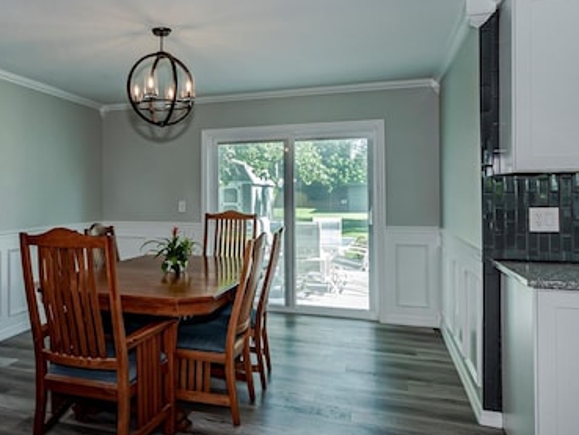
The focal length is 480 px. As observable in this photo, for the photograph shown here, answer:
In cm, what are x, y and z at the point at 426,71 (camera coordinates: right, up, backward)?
(116, 128, -445)

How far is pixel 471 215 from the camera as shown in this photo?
10.2 ft

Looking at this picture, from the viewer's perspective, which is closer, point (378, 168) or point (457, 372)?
point (457, 372)

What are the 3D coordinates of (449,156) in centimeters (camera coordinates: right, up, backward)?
(126, 49, -413)

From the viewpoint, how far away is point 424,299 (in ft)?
15.8

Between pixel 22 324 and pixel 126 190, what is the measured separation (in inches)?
73.1

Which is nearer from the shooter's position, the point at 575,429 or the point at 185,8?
the point at 575,429

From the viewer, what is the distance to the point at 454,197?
3.87 metres

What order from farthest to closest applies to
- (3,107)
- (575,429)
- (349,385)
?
(3,107), (349,385), (575,429)

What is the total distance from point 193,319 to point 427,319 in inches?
100

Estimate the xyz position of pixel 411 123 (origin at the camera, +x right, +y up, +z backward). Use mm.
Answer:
(1133, 898, -4828)

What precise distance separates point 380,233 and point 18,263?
3.43 m

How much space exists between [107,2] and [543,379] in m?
2.82

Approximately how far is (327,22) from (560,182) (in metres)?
1.60

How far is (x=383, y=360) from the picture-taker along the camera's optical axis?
3777 millimetres

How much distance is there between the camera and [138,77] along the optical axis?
13.1ft

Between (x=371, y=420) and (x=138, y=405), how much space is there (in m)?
1.29

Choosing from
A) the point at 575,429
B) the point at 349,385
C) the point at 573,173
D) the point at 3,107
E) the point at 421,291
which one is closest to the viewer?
the point at 575,429

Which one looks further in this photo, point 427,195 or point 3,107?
point 427,195

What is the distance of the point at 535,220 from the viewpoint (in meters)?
2.74

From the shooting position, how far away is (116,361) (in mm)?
2028

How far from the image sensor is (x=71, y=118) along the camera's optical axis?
484 centimetres

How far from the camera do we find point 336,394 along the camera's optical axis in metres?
3.09
